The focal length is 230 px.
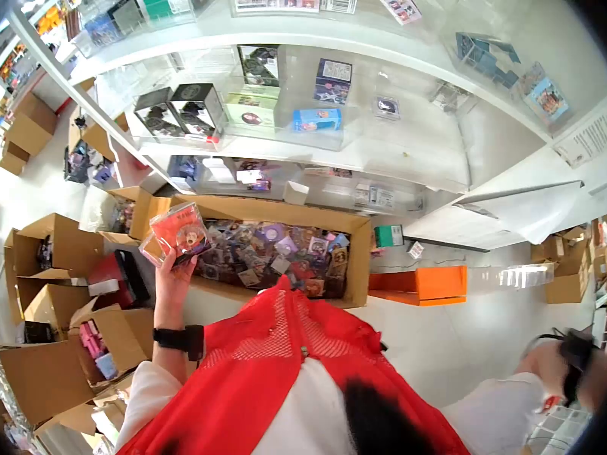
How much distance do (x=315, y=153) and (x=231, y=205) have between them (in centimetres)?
68.5

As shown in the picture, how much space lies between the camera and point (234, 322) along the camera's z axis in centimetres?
41.0

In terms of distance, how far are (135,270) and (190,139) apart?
0.948 meters

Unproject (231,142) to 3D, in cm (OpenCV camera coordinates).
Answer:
(-21.0, -24.9, 62.9)

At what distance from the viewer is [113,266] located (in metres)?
1.104

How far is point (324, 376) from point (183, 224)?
0.334m

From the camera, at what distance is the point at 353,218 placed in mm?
994

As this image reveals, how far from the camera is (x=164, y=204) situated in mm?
1112

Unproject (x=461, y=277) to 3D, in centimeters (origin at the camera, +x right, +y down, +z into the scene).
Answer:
(52.4, 16.3, 63.1)

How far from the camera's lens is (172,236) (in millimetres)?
373

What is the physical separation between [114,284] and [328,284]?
1.138 meters

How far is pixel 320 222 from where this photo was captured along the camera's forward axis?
116.8 centimetres

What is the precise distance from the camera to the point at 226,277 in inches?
44.19

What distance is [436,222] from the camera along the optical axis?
1.146 meters

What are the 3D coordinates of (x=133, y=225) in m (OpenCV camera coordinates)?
(-0.834, -0.011, 0.926)

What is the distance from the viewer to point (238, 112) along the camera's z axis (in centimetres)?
56.8

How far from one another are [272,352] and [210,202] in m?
1.017
